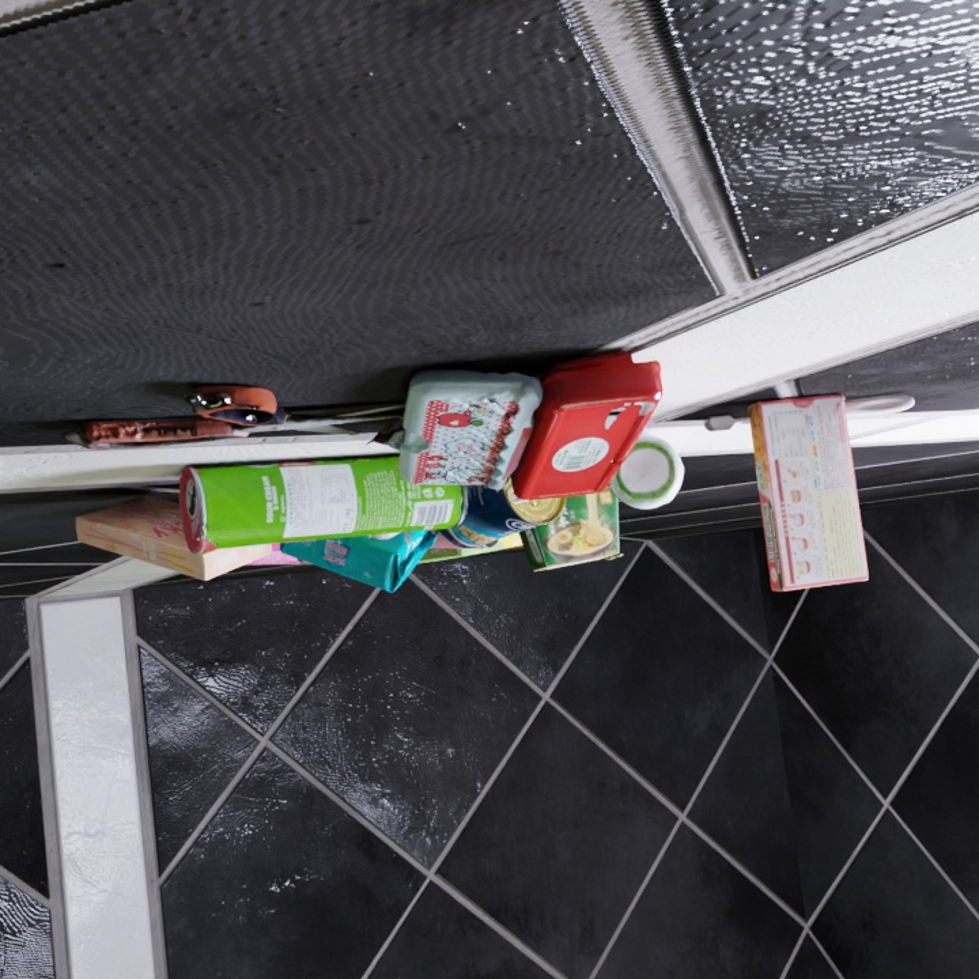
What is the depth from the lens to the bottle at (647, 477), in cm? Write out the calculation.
Opposite edges: (670, 443), (631, 507)
Actual size parallel to the image plane ≈ 7.3 cm
Size in pixels = sqrt((670 - 631)^2 + (507 - 443)^2) = 75 px
Focal length ≈ 1250 px
Depth = focal length * actual size / size in pixels = 1250 * 7.3 / 75 = 121.7 cm
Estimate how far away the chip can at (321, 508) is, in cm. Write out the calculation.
Opposite edges: (181, 510), (465, 493)
Actual size parallel to the image plane ≈ 24.2 cm
Size in pixels = sqrt((465 - 181)^2 + (510 - 493)^2) = 285 px
Depth = focal length * actual size / size in pixels = 1250 * 24.2 / 285 = 106.1 cm
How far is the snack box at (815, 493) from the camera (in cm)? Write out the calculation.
Opposite edges: (796, 397), (821, 587)
Actual size parallel to the image plane ≈ 15.8 cm
Size in pixels = sqrt((821 - 796)^2 + (587 - 397)^2) = 192 px
Depth = focal length * actual size / size in pixels = 1250 * 15.8 / 192 = 102.9 cm
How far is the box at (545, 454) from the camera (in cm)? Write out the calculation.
Opposite edges: (403, 441), (653, 415)
Actual size parallel to the image plane ≈ 16.6 cm
Size in pixels = sqrt((653 - 403)^2 + (441 - 415)^2) = 251 px
Depth = focal length * actual size / size in pixels = 1250 * 16.6 / 251 = 82.7 cm
